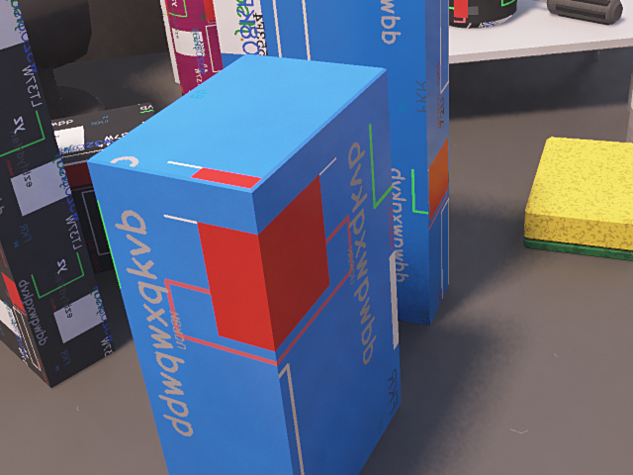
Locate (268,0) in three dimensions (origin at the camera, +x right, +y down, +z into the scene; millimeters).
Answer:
(-21, -105, 370)

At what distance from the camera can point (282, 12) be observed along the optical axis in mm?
371

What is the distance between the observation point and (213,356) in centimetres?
28.0

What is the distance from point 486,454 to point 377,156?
0.468ft

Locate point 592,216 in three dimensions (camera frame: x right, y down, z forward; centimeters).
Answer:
(15.3, -1.2, 46.3)

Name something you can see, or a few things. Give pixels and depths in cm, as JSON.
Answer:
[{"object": "sponge", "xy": [588, 199], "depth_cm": 47.7}, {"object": "box", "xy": [261, 266], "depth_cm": 24.6}]

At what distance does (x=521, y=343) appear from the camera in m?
0.42

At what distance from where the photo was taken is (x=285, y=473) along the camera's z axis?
29.5cm

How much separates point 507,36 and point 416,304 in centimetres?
26.8

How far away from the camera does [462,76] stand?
28.11 inches

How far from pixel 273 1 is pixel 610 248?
0.780 ft

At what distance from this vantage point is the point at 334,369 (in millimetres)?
310

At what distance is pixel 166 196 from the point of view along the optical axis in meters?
0.25

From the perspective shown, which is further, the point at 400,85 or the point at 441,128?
the point at 441,128

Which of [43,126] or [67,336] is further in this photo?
[67,336]

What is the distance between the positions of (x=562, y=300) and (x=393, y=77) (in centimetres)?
16.2

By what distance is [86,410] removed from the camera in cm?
40.4

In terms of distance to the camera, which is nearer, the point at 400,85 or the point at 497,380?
the point at 400,85
